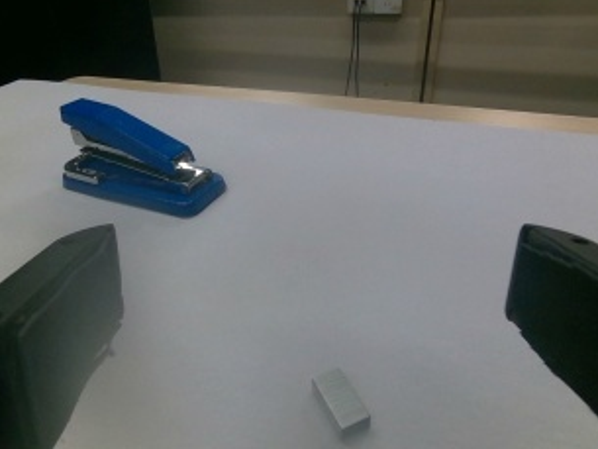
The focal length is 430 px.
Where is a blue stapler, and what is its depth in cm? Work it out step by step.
Pixel: (134, 169)
Edges: (129, 202), (148, 124)
Apparent size = sqrt((148 - 129)^2 + (202 - 124)^2) = 80 px
True size ≈ 5.8 cm
Distance from the camera = focal length * true size / apparent size = 430 * 5.8 / 80 = 31.2 cm
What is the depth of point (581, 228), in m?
0.25
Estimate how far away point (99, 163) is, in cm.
32.7
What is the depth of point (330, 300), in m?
0.22
